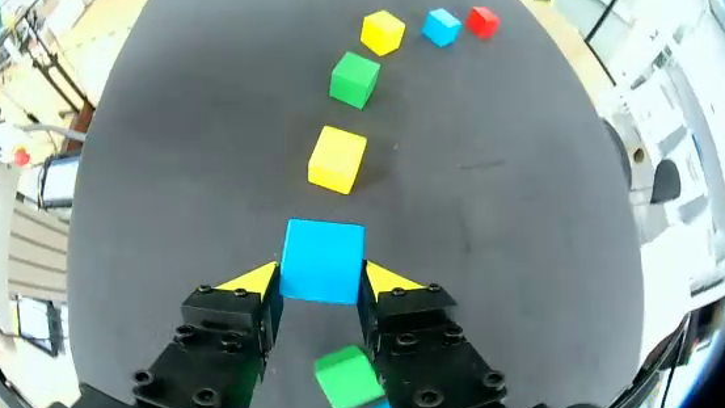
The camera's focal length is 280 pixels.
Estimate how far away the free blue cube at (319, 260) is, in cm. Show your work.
Physical span ≈ 3.0 cm
Edges: (282, 257), (361, 265)
Apparent span = √((361 - 282)² + (265 - 257)²) = 79 px
Distance from the camera = focal length × physical span / apparent span = 280 × 3.0 / 79 = 10.6 cm
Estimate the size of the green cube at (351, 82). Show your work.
Physical span ≈ 3.9 cm
Edges: (344, 101), (362, 57)
Apparent span = √((362 - 344)² + (101 - 57)²) = 48 px
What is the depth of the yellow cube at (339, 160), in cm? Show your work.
Physical span ≈ 2.9 cm
Edges: (313, 152), (358, 167)
Apparent span = √((358 - 313)² + (167 - 152)²) = 47 px
Distance from the camera = focal length × physical span / apparent span = 280 × 2.9 / 47 = 17.3 cm
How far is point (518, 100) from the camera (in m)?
0.257
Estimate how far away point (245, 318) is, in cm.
6.1
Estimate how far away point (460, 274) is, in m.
0.175
